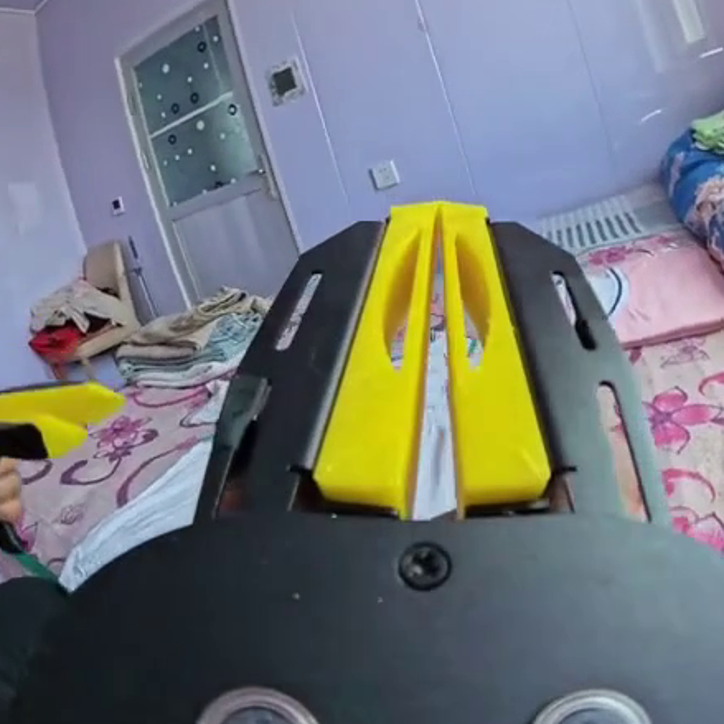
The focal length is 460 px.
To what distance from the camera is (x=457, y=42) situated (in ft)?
4.82

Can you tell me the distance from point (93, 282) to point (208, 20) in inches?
73.91

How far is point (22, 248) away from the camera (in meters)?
2.59

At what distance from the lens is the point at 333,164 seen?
6.405ft

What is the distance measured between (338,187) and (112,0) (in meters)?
1.93

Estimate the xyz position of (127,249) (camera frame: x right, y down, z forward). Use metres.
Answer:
(-1.509, -0.617, 2.745)

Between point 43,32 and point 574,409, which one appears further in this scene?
point 43,32

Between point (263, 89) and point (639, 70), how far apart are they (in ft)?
5.51

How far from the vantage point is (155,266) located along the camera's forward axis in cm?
272.4

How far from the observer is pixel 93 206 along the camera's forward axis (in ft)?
9.14

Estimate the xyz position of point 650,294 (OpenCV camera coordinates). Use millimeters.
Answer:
(551, -101, 780)

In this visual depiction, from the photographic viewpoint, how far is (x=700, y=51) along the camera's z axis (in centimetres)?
111.7

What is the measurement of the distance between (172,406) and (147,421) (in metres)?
0.07

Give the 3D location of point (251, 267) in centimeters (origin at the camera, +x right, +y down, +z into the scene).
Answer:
(-60.0, -47.9, 245.0)

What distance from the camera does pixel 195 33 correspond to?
193.2 cm

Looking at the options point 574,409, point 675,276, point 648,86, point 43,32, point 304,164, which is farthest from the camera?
point 43,32

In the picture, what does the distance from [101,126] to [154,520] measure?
2762 millimetres

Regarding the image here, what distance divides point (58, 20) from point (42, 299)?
189.4 cm

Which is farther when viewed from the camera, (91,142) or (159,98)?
(91,142)

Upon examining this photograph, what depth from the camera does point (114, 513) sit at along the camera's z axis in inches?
28.26

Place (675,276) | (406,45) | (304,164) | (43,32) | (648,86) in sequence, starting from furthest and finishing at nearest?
(43,32) → (304,164) → (406,45) → (648,86) → (675,276)

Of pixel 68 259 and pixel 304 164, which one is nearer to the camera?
pixel 304 164

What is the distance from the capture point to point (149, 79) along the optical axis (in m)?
2.19
